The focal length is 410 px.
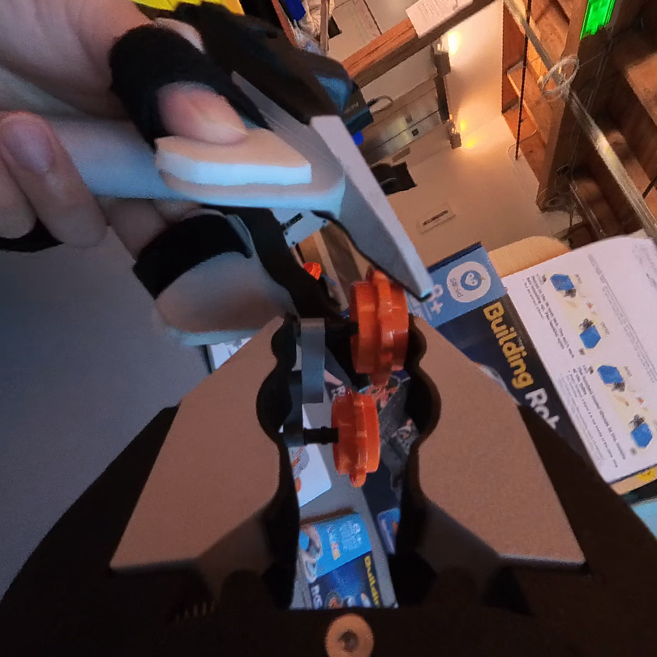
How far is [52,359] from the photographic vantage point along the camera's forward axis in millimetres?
195

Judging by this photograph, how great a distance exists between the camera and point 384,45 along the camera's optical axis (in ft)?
10.90

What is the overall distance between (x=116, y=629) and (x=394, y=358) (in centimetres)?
9.5

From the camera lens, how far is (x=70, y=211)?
0.462 feet

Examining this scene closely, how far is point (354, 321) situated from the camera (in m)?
0.14

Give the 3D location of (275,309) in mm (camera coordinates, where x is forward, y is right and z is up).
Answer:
(161, -19, 6)

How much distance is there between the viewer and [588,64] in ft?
13.24

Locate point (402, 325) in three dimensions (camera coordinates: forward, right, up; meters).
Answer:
(0.125, 0.024, 0.000)

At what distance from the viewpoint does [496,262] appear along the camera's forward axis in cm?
54.9

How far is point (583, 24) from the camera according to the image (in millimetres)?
3514

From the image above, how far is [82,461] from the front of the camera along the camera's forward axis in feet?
0.60

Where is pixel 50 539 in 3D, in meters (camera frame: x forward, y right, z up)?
(0.067, -0.044, -0.034)

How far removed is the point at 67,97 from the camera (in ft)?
0.47
